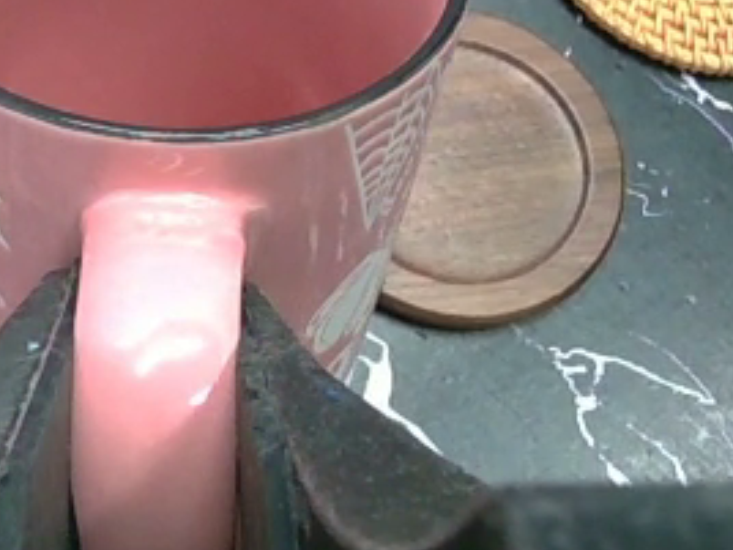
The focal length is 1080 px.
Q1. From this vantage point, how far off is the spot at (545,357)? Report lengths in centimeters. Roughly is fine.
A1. approximately 29 centimeters

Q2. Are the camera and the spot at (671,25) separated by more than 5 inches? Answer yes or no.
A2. yes

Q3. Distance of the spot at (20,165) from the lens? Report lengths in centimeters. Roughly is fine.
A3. approximately 13 centimeters

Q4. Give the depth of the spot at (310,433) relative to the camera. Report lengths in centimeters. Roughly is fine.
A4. approximately 9 centimeters

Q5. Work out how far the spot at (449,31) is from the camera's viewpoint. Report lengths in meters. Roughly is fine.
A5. approximately 0.14 meters

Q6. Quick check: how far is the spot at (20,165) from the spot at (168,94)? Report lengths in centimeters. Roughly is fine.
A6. approximately 8 centimeters

